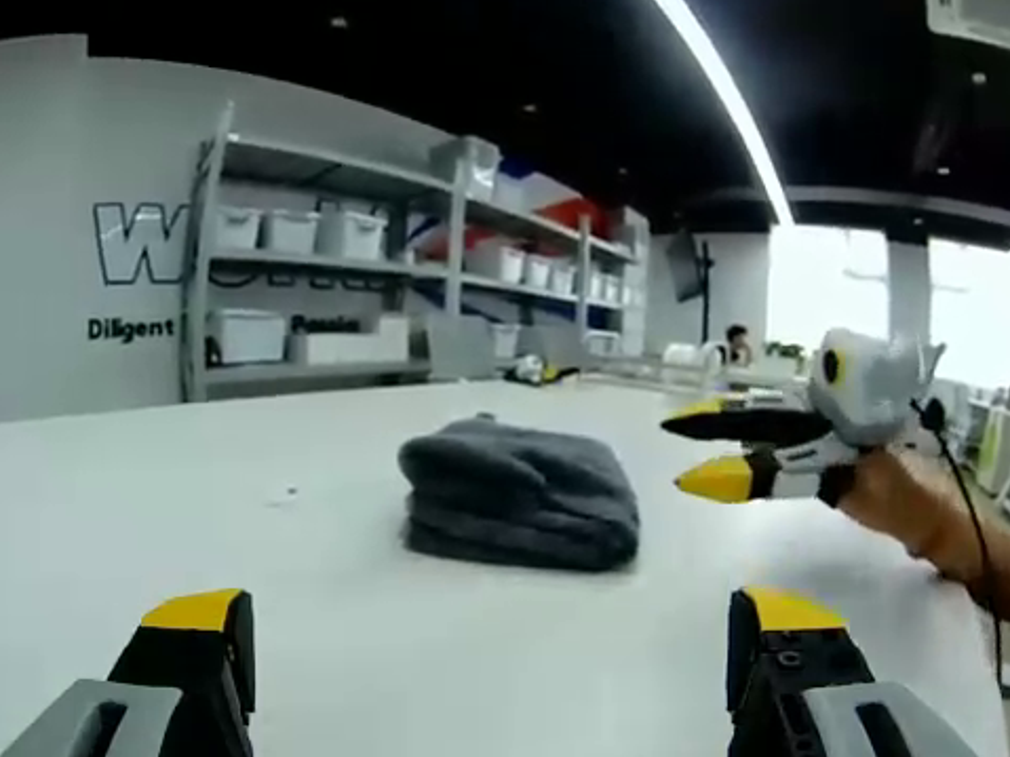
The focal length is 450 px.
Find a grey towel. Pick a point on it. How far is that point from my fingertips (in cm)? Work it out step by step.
Where the fingertips would meet: at (479, 573), depth ≈ 12.4 cm
Grey towel: at (505, 496), depth ≈ 31.6 cm
Forward = object depth − fingertip depth = 31.6 − 12.4 = 19.2 cm
Right of the fingertips ≈ 1.4 cm
Down from the fingertips ≈ 1.8 cm
Total distance = √(forward² + right² + down²) = √(19.2² + 1.4² + 1.8²) = 19.3 cm
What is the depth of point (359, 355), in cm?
253.3
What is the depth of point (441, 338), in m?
2.390
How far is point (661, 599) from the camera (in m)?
0.257
